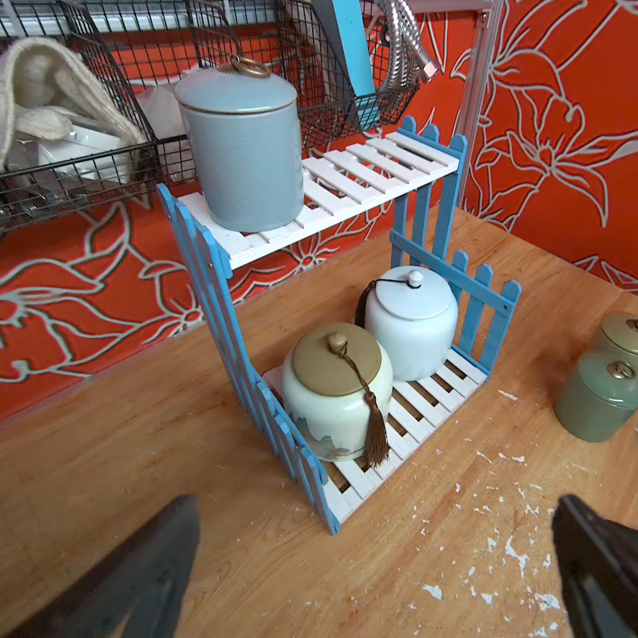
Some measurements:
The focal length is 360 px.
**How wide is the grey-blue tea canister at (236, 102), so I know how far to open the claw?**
7 cm

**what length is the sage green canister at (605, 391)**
11 cm

